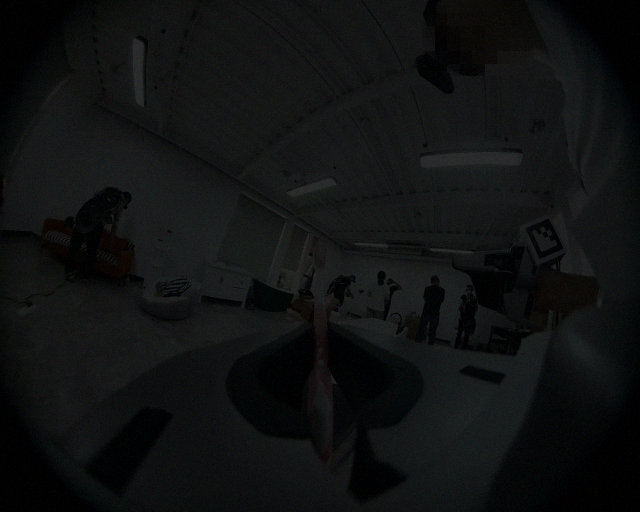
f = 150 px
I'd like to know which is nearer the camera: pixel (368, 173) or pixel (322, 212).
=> pixel (368, 173)
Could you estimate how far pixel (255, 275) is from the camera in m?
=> 3.74 meters
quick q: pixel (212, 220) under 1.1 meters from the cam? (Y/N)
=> N
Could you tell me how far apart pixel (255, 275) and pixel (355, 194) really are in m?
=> 3.12 meters
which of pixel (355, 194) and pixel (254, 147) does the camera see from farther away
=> pixel (355, 194)
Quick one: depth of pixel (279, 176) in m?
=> 2.89 meters
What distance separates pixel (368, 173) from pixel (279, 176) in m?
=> 1.79 meters
